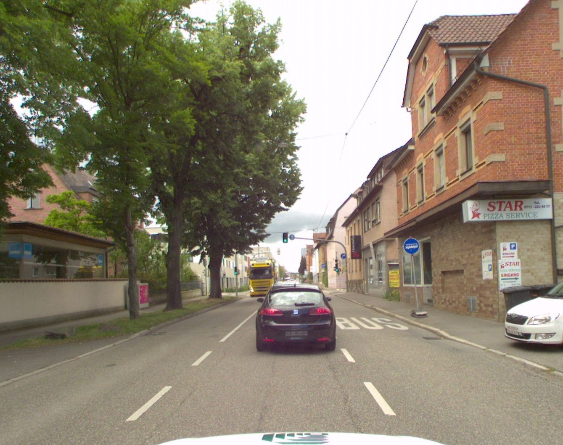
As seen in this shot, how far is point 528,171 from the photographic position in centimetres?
1229

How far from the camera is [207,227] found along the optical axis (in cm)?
3065

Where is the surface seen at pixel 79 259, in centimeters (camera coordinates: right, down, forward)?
(-1300, 247, 2651)

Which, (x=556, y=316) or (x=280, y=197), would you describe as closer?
(x=556, y=316)

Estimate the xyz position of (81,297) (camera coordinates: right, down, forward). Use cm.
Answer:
(-933, 353, 1897)

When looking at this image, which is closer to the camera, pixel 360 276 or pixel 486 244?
pixel 486 244

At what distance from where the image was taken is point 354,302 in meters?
26.4

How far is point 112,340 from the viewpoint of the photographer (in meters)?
11.5

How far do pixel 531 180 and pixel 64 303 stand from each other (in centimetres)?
1796

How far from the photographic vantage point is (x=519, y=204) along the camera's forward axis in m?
12.0

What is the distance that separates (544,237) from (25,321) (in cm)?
1775

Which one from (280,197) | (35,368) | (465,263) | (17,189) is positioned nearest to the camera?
(35,368)

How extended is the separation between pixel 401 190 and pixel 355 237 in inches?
489

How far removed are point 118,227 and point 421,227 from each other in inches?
518

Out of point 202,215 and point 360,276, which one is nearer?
point 202,215

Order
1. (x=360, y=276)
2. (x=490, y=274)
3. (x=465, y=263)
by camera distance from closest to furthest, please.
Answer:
(x=490, y=274) → (x=465, y=263) → (x=360, y=276)

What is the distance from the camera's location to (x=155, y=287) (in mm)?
29823

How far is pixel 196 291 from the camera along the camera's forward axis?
41533 millimetres

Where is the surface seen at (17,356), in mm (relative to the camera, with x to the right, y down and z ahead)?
(-6098, 3065, 9213)

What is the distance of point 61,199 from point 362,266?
23.1 metres

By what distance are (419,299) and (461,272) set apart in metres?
4.88

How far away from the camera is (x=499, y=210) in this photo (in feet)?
39.1

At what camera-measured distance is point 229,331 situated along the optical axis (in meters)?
12.5
